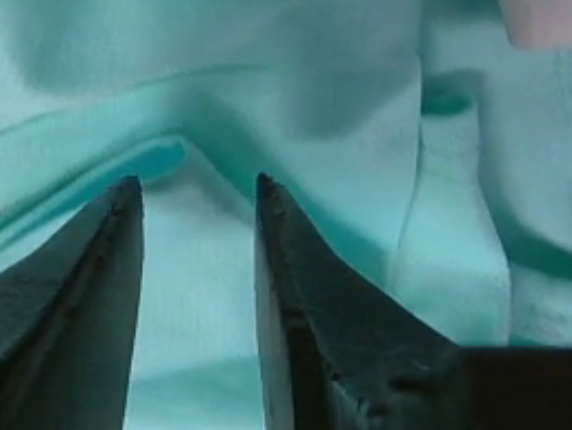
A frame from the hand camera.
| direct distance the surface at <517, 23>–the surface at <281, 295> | 69 mm. |
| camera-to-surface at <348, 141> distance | 161 mm. |
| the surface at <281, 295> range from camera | 97 mm. |
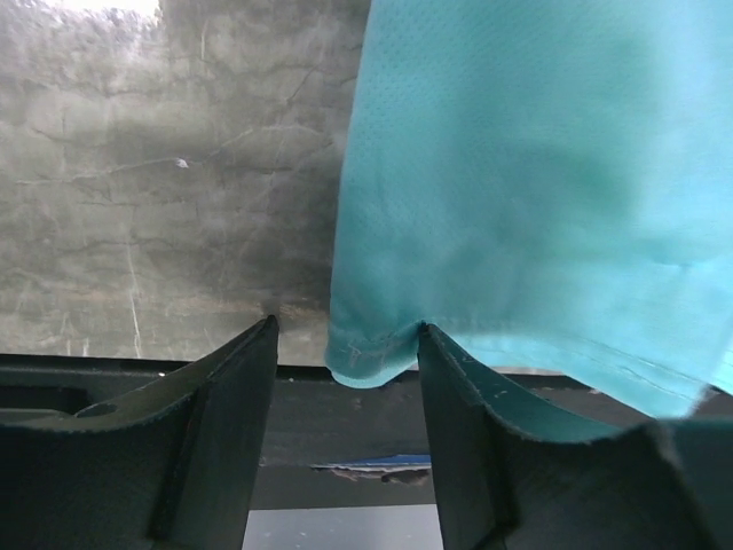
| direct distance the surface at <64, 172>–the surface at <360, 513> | 240 mm. |
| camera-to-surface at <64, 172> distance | 108 mm. |
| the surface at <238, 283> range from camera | 139 mm. |
